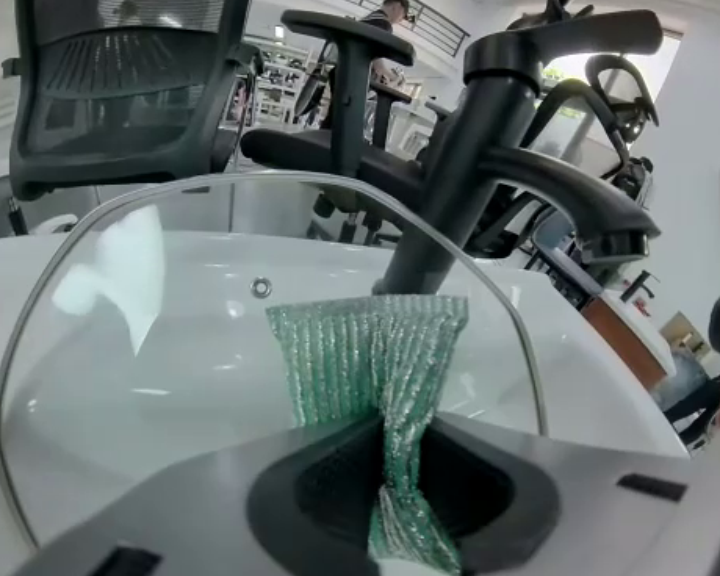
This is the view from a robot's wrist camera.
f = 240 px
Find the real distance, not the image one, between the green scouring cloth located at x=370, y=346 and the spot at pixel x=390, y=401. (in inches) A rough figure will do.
Around 1in.
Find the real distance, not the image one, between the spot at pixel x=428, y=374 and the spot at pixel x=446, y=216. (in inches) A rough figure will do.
Around 3in.
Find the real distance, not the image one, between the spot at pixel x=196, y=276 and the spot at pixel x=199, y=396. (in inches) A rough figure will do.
Around 3in.
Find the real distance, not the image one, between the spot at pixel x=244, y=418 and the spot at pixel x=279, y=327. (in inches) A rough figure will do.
Around 2in.
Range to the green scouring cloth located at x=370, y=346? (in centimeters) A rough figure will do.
The green scouring cloth located at x=370, y=346 sits about 10cm away.
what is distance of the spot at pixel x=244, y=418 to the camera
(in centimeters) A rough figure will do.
About 11cm from the camera.
